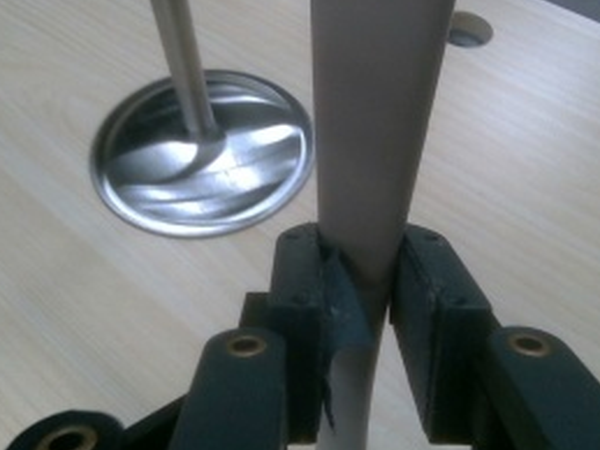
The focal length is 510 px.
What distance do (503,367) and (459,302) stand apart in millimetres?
12

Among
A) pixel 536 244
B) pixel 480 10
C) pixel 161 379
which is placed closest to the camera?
pixel 161 379

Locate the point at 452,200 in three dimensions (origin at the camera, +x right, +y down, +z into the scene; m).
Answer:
(0.096, -0.015, 0.314)

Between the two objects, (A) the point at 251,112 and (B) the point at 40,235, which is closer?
(B) the point at 40,235

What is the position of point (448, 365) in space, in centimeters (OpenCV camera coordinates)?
(2.3, 2.1, 7.6)

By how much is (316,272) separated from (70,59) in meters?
0.376

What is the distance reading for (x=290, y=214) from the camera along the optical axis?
0.308 meters

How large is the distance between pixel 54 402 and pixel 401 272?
22.2 cm

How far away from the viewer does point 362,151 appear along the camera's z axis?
0.249 feet

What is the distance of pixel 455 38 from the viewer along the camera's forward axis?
15.90 inches

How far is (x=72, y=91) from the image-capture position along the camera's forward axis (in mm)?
368

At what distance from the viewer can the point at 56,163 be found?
33.1cm

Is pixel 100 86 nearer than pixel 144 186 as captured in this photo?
No

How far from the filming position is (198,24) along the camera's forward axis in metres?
0.411

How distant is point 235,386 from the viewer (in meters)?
0.062

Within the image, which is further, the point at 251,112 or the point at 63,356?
the point at 251,112

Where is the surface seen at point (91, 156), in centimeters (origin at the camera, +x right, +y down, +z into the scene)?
(-13.5, -4.4, 32.8)

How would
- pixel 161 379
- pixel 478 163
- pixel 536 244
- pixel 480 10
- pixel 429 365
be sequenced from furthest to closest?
pixel 480 10, pixel 478 163, pixel 536 244, pixel 161 379, pixel 429 365

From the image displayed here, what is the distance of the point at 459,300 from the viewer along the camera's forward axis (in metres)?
0.075

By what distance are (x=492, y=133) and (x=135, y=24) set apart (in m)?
0.291

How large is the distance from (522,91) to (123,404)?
0.335 meters

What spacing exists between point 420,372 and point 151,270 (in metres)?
0.230

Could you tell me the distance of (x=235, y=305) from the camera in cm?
27.6
